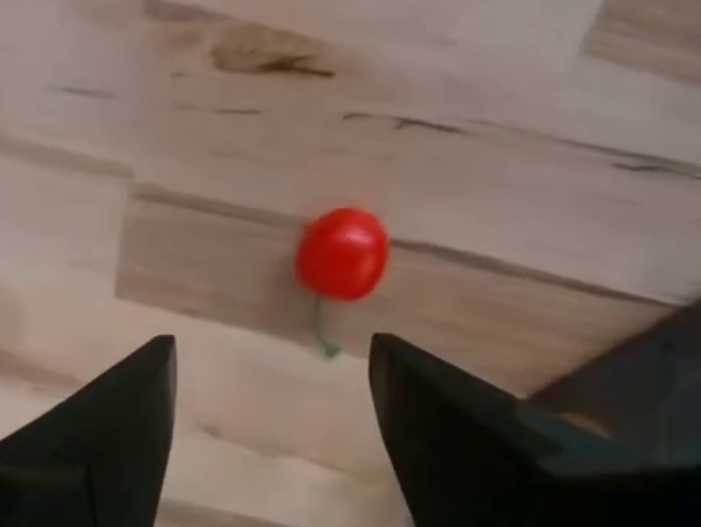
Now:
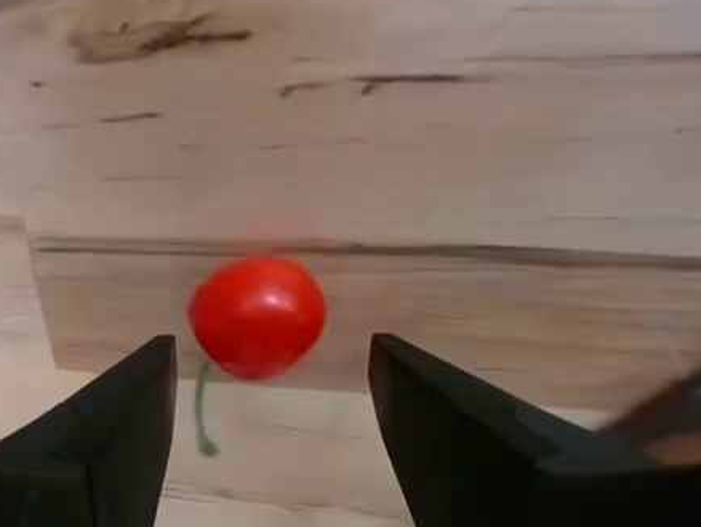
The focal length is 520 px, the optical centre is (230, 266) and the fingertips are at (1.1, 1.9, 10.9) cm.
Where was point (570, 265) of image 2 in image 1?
[505, 273]
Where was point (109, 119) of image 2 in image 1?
[222, 110]
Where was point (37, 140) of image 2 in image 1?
[166, 113]
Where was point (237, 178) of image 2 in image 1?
[300, 170]
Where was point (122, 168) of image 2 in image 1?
[221, 147]
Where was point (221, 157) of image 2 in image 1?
[293, 153]
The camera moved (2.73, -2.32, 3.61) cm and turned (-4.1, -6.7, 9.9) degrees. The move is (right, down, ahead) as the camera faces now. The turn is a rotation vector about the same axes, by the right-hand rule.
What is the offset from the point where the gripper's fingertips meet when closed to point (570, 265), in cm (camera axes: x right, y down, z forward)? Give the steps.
Same point in image 1: (505, 273)
Lens distortion: small
Corrected for the turn = (505, 273) rotated by (4.1, 6.7, -9.9) degrees = (583, 178)
Disparity in y = 178 - 265 = -87 px
Pixels from centre = 178 - 266 = -88 px
Depth = (focal length * move down - pixels from centre * move ahead) / disparity = (520 * (-2.32) - (-88) * 3.61) / (-87) = (-1206.4 - (-317.68)) / (-87) = -888.72 / (-87) = 10.2 cm
Right of the camera = (x - centre x) * depth / focal length = (570 - 230) * 10.2 / 520 = 6.7 cm
Down from the camera = (y - centre y) * depth / focal length = (265 - 266) * 10.2 / 520 = 0.0 cm
From the fingertips = (right, down, depth) - fingertips = (6.7, 0.0, 10.2) - (1.1, 1.9, 10.9) = (5.6, -1.9, -0.7) cm
If I closed now, would that point be between the fingertips? no
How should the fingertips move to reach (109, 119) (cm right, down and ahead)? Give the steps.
Same point in image 1: (222, 110)
Lens distortion: small
Corrected for the turn = (222, 110) rotated by (4.1, 6.7, -9.9) degrees = (252, 67)
Disparity in x = 252 - 109 = 143 px
Pixels from centre = 252 - 230 = 22 px
Depth = (focal length * move right - pixels from centre * move ahead) / disparity = (520 * 2.73 - 22 * 3.61) / 143 = (1419.6 - 79.42) / 143 = 1340.18 / 143 = 9.4 cm
Right of the camera = (x - centre x) * depth / focal length = (109 - 230) * 9.4 / 520 = -2.2 cm
Down from the camera = (y - centre y) * depth / focal length = (119 - 266) * 9.4 / 520 = -2.7 cm
From the fingertips = (right, down, depth) - fingertips = (-2.2, -2.7, 9.4) - (1.1, 1.9, 10.9) = (-3.3, -4.6, -1.5) cm
If I closed now, would that point be between the fingertips? no
